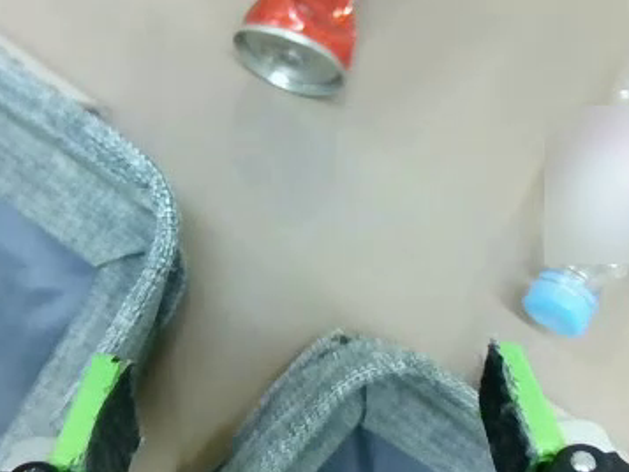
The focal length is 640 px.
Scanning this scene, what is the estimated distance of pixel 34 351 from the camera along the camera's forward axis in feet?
0.86

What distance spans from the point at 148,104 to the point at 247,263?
0.09 meters

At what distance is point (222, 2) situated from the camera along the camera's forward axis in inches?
11.61

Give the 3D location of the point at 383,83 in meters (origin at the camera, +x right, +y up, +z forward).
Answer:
(0.034, 0.074, 0.304)

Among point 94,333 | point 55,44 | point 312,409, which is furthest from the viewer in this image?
point 55,44

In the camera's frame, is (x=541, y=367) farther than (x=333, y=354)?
Yes

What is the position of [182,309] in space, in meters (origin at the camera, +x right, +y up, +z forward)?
(-0.059, -0.033, 0.280)

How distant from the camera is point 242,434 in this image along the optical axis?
25.5 centimetres

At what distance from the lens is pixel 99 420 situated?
11.3cm

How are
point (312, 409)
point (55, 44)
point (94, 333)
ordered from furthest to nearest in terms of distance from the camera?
1. point (55, 44)
2. point (94, 333)
3. point (312, 409)

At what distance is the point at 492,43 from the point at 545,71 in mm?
33

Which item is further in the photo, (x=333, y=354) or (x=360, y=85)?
(x=360, y=85)

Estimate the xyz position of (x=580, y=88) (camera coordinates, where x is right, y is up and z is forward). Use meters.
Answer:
(0.146, 0.079, 0.324)

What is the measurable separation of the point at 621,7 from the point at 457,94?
0.428 feet

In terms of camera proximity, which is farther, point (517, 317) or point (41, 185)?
point (517, 317)

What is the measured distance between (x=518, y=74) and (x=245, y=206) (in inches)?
6.24

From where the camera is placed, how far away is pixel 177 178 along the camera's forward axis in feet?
0.94

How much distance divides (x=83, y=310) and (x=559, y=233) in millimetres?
234

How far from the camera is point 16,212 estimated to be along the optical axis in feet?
0.87

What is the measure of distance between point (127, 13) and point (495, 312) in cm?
23.2

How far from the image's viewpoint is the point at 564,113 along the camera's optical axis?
12.62 inches

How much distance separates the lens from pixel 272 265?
11.38 inches

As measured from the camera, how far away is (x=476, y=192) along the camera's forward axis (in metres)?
0.31
